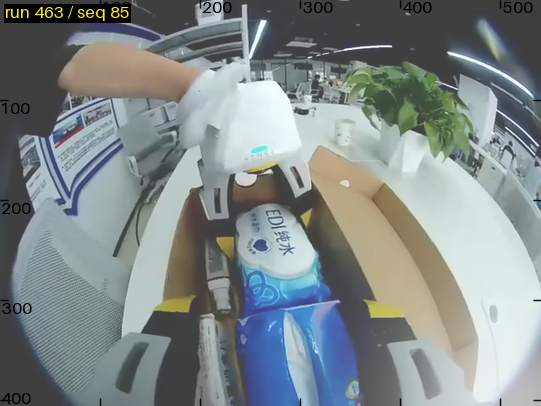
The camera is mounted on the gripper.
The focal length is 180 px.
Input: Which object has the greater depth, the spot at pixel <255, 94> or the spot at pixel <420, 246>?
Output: spot at pixel <420, 246>
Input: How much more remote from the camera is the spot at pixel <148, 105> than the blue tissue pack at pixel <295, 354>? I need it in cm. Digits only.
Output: 140.0
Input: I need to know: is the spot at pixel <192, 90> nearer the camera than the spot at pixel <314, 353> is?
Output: Yes
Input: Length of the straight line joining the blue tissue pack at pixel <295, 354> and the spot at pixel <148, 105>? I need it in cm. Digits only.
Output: 270.6
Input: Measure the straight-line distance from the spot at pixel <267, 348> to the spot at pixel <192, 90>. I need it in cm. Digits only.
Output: 17.8
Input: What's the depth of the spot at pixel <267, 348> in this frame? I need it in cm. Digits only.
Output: 10.7
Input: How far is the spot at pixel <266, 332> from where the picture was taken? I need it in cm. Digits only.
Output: 11.7
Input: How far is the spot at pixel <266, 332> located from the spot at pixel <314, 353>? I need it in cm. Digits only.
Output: 4.1
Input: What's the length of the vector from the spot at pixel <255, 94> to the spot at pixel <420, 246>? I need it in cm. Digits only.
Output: 26.2
